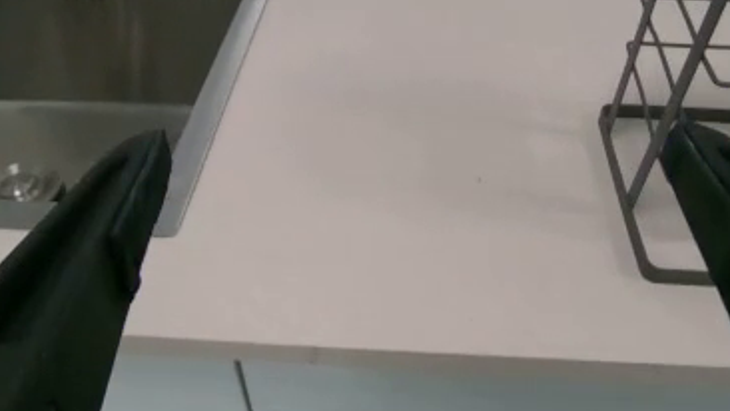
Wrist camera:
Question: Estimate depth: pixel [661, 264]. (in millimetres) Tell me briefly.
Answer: 362 mm.

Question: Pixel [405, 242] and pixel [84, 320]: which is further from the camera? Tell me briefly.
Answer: It would be pixel [405, 242].

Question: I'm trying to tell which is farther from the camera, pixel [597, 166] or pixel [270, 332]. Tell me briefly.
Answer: Pixel [597, 166] lies farther out.

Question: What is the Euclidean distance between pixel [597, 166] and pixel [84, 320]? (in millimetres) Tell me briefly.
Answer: 381 mm or so.

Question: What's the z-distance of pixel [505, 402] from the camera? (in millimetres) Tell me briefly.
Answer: Pixel [505, 402] sits about 375 mm away.

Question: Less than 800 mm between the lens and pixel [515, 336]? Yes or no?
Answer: yes

